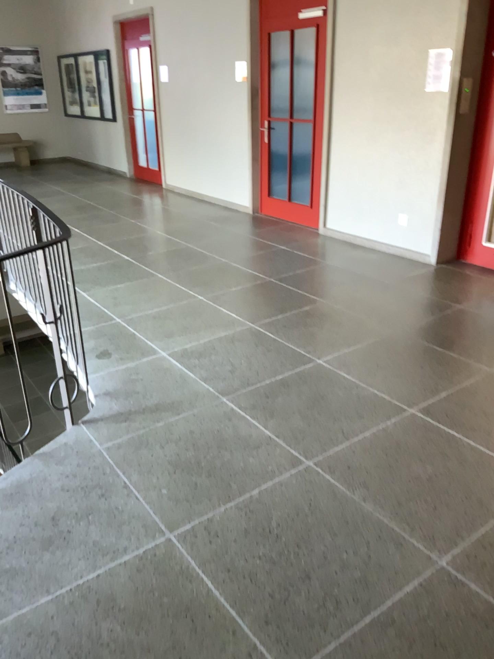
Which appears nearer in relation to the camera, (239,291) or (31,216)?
(31,216)

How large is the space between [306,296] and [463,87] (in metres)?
2.10

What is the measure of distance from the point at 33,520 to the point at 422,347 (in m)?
2.40

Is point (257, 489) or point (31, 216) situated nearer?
point (257, 489)

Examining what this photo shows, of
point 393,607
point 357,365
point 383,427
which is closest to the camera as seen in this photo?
point 393,607

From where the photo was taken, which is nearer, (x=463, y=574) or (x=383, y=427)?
(x=463, y=574)

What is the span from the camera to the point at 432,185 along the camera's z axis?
15.5ft

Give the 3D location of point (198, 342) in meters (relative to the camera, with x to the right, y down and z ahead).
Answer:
(-0.31, 0.13, 3.55)

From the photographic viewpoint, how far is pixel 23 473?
7.77ft

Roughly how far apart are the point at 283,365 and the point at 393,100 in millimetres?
2992

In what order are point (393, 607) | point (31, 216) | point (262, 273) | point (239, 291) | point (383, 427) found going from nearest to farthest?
1. point (393, 607)
2. point (383, 427)
3. point (31, 216)
4. point (239, 291)
5. point (262, 273)

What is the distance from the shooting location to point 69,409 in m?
2.68

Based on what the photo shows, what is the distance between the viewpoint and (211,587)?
5.98 ft

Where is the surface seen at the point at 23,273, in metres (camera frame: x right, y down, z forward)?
(-1.72, -0.38, 4.26)

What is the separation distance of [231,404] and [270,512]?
2.67 ft

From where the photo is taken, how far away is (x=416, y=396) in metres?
2.91

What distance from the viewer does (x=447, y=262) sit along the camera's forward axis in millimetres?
4922

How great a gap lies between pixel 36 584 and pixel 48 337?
1064 millimetres

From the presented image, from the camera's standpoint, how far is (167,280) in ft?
15.3

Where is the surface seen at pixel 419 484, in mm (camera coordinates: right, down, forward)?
(720, 670, 2287)

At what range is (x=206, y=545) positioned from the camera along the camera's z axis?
6.52ft

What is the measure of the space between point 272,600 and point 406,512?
2.18 feet

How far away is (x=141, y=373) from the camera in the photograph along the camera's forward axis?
3.19 meters
